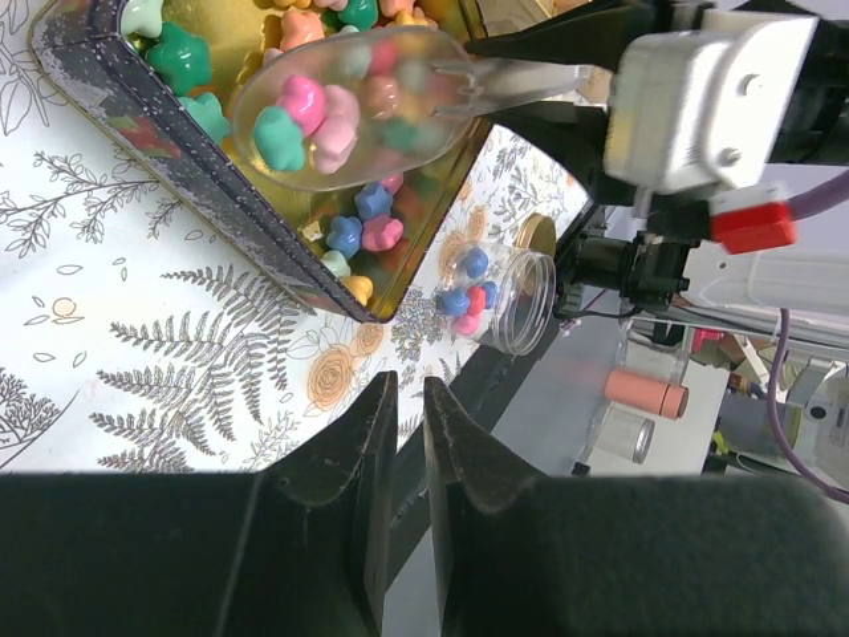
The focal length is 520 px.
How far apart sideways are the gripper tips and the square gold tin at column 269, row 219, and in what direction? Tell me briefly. Probably 0.052 m to the left.
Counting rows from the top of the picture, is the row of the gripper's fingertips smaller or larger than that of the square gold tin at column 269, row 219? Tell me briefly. The row number is larger for the gripper's fingertips.
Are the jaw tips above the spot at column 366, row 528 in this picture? Yes.
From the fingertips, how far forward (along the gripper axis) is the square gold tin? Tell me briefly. 0.070 m.
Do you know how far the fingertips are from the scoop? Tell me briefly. Something like 0.135 m.
